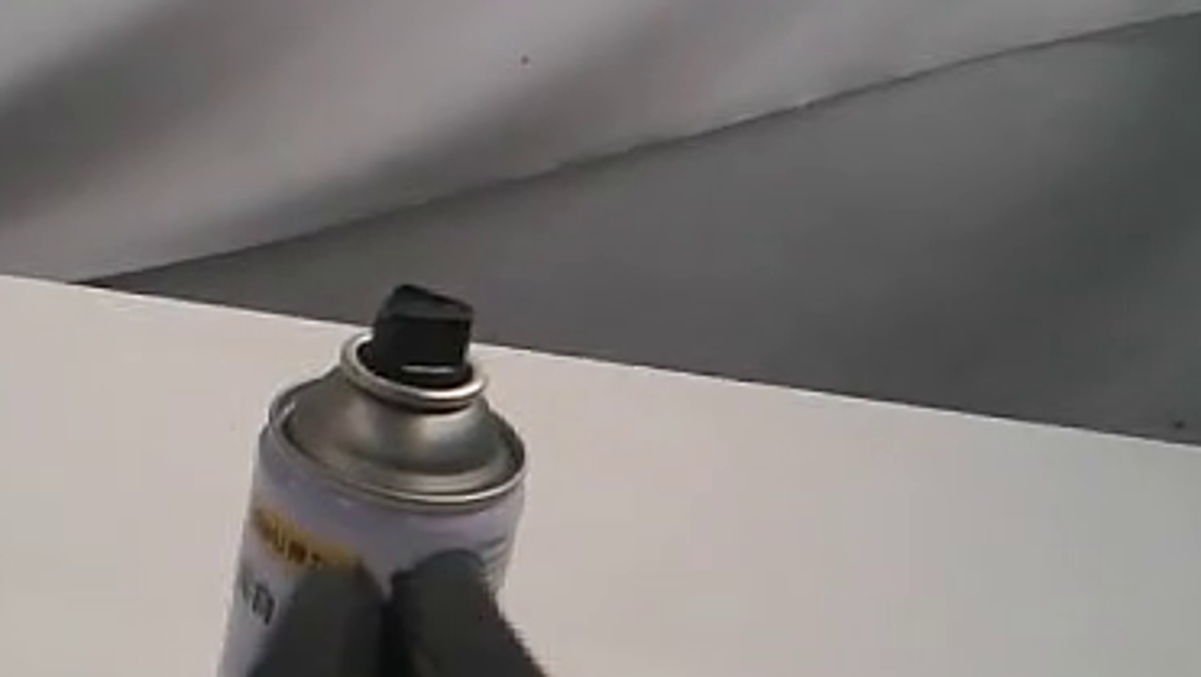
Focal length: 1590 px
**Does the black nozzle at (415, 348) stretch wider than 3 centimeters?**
no

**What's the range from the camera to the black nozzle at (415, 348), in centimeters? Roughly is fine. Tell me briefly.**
34 centimeters from the camera.

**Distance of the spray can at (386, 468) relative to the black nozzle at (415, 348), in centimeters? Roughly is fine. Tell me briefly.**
It's about 3 centimeters.

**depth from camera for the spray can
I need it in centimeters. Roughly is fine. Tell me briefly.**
Depth: 33 centimeters.

